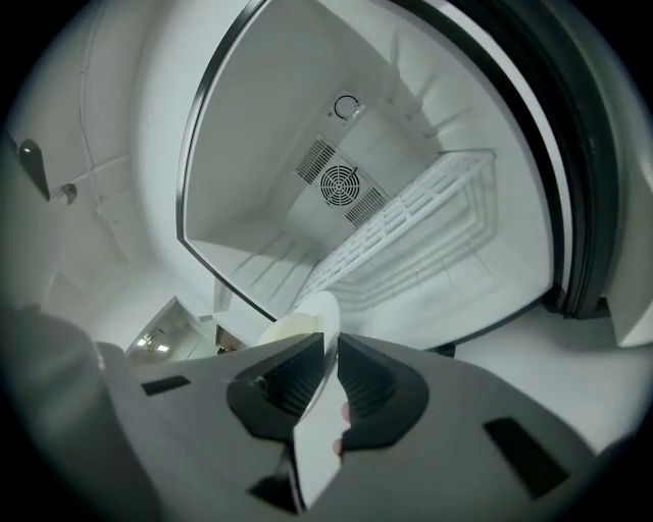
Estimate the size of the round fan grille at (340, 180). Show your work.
Physical size ≈ 8.1 cm
Edges: (340, 165), (340, 205)
Apparent size = 205 − 165 = 40 px
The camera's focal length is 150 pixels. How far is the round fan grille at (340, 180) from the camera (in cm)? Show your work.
Distance = focal length × physical size ÷ apparent size = 150 × 8.1 ÷ 40 = 30.4 cm
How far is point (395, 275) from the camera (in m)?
0.375
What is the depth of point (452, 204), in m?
0.256
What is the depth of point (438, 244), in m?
0.306
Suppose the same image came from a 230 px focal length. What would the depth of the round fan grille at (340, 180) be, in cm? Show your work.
Distance = focal length × physical size ÷ apparent size = 230 × 8.1 ÷ 40 = 46.6 cm
